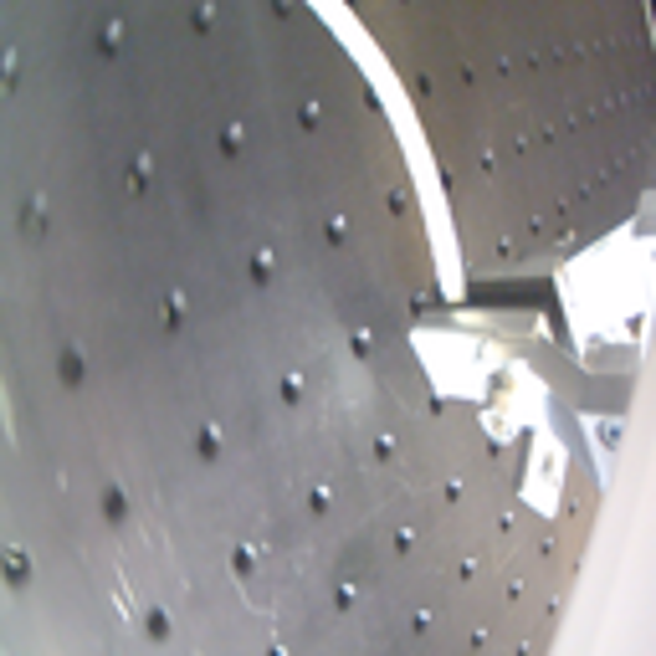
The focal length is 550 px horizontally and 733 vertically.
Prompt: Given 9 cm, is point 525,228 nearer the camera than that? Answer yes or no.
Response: No

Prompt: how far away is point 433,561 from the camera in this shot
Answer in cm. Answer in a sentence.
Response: The camera is separated from point 433,561 by 17 cm.

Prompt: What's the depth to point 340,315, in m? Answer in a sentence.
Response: The camera sees point 340,315 at a depth of 0.15 m.

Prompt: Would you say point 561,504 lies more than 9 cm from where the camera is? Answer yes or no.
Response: Yes

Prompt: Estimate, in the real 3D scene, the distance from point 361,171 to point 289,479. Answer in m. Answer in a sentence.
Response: In the real scene, point 361,171 and point 289,479 are separated by 0.07 m, point to point.

